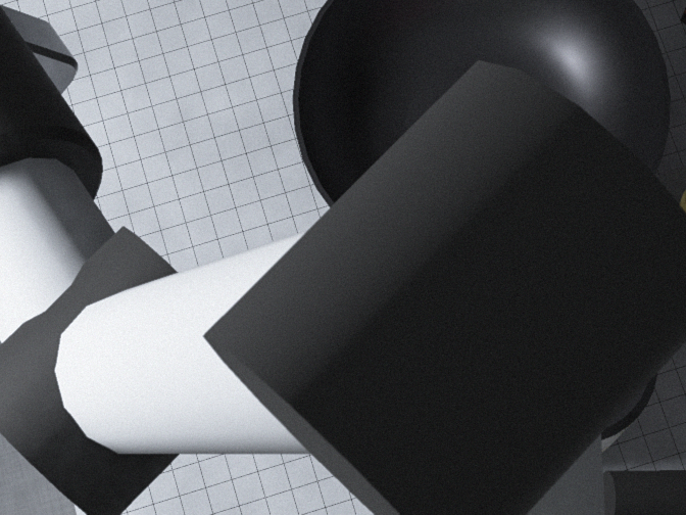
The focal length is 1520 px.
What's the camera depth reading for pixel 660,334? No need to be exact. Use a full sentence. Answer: The camera sees pixel 660,334 at a depth of 0.25 m.
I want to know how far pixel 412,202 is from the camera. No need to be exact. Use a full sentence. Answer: Pixel 412,202 has a depth from the camera of 0.24 m.
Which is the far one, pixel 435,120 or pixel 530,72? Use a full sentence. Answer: Depth comparison of pixel 435,120 and pixel 530,72: the farther is pixel 530,72.
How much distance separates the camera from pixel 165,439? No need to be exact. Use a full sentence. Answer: The estimated depth of pixel 165,439 from the camera is 0.37 m.
